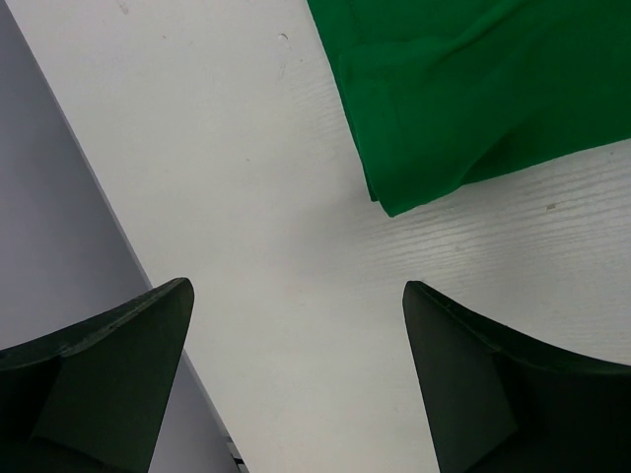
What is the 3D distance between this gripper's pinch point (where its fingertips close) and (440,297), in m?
0.054

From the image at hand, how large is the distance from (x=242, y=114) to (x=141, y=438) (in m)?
0.179

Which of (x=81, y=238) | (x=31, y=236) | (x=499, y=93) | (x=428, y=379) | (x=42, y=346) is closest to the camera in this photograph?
(x=42, y=346)

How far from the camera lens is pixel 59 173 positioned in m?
0.328

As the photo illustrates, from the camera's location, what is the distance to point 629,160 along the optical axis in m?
0.161

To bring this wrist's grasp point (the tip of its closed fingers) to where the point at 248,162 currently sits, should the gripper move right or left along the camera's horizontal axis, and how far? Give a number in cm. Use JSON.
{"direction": "left", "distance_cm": 3.3}

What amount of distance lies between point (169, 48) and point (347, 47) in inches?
4.56

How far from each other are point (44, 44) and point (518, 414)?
1.149ft

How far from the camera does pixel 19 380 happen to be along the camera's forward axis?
2.42 inches

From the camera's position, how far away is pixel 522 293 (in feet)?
0.658

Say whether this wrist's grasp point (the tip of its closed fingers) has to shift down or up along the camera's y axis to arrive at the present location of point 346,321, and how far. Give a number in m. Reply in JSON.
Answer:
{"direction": "down", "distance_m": 0.035}

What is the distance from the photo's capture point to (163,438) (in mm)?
362

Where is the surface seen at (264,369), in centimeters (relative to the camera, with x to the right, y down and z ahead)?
(-3.7, 10.1, 30.6)

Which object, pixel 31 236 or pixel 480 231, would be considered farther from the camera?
pixel 31 236

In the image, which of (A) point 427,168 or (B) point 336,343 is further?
(B) point 336,343

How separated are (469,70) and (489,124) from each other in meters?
0.025

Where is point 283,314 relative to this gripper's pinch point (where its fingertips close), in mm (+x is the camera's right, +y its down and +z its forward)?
(-14, 35, 127)

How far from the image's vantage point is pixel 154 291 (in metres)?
0.126

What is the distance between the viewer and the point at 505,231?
0.192 meters

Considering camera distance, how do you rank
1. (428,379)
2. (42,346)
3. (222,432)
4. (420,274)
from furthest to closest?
1. (222,432)
2. (420,274)
3. (428,379)
4. (42,346)

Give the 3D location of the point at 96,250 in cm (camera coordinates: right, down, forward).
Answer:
(-19.5, 0.7, 34.7)

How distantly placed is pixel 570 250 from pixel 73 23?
0.329 m

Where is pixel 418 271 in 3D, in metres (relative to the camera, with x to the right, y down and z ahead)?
(0.061, 0.017, 0.220)

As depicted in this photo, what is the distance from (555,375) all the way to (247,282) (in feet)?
0.766

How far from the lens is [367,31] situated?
18.1 cm

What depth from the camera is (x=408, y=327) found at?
0.143 m
